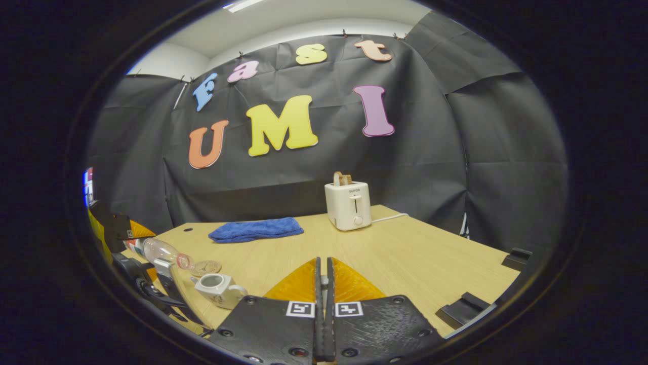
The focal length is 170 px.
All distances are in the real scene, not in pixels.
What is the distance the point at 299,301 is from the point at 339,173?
0.581 meters

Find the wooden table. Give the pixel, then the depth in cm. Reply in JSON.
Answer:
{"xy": [430, 258], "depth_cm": 27.1}

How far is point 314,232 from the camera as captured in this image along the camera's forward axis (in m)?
0.569

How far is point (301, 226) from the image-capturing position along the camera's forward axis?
65.4 cm

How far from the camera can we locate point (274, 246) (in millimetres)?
474

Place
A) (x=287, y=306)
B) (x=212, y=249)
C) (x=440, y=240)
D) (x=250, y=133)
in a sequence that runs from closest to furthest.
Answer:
(x=287, y=306), (x=440, y=240), (x=212, y=249), (x=250, y=133)

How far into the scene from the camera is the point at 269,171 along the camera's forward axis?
2.570 feet

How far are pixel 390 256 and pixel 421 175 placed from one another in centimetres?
54.2

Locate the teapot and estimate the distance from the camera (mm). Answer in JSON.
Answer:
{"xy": [217, 289], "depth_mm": 160}

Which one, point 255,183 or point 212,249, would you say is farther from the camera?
point 255,183

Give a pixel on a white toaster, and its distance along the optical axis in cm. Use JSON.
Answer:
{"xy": [348, 205], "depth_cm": 52.2}

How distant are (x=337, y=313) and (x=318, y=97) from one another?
0.903 metres

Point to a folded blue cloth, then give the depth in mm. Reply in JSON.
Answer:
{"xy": [255, 229], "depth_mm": 571}

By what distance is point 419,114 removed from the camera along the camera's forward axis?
0.607m

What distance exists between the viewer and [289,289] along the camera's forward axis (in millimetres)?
89

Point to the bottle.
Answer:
(162, 251)

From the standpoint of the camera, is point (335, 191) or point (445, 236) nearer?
point (445, 236)

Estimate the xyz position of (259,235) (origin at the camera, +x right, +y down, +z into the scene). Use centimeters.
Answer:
(-21.1, 14.7, 53.6)

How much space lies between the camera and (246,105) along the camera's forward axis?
740mm

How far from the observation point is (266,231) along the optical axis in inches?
22.17

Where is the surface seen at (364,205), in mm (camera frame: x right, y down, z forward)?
(139, 26, 527)

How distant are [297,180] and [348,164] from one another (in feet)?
0.812
